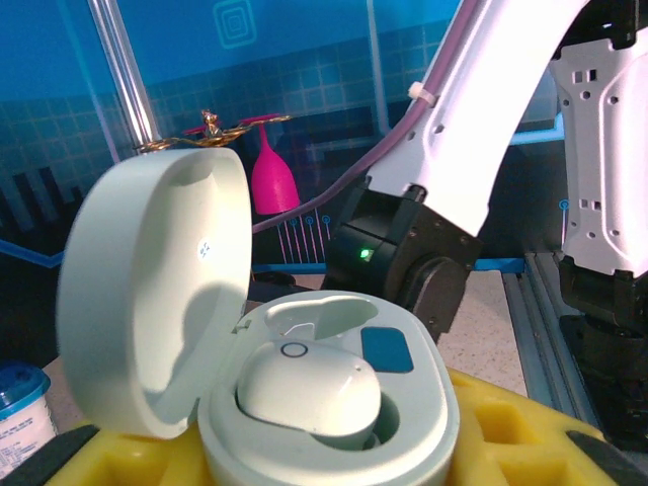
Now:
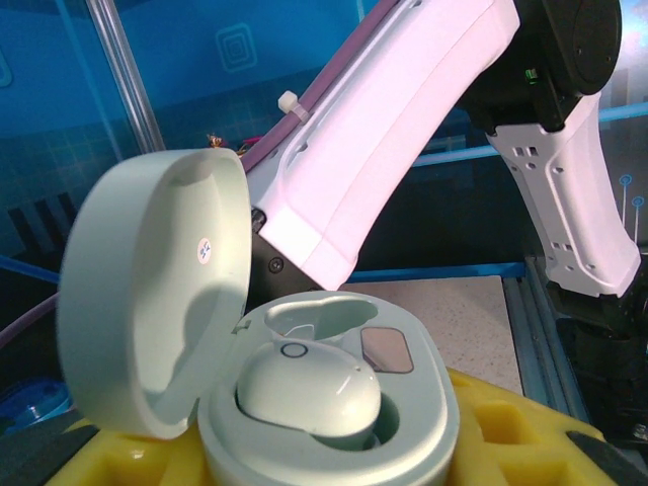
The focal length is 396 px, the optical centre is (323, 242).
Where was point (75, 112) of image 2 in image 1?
[60, 82]
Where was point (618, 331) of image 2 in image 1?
[632, 329]
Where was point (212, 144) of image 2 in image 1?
[207, 123]
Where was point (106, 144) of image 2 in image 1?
[93, 118]
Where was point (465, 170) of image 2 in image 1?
hidden
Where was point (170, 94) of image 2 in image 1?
[163, 69]
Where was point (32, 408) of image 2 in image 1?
[2, 394]
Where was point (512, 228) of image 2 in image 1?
[514, 222]
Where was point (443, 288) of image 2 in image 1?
hidden
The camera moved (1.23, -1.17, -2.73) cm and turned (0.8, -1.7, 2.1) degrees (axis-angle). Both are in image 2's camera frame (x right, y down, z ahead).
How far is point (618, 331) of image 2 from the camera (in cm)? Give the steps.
Match in image 1: (632, 329)
Lens distortion: small
With the camera's turn undone = (632, 329) rotated by (-0.8, 1.7, -2.1) degrees = (656, 325)
Shift in x = 656 − 618 = 38 px
Pixels from centre = 656 − 323 = 333 px
Depth = (focal length × move right − pixels from centre × move ahead) ÷ shift = (396 × 1.23 − 333 × (-2.73)) ÷ 38 = (487.08 − (-909.09)) ÷ 38 = 1396.17 ÷ 38 = 36.7 cm
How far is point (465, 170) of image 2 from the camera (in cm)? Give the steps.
Match in image 1: hidden, so can't triangulate
Depth by eye ≈ 69.8 cm
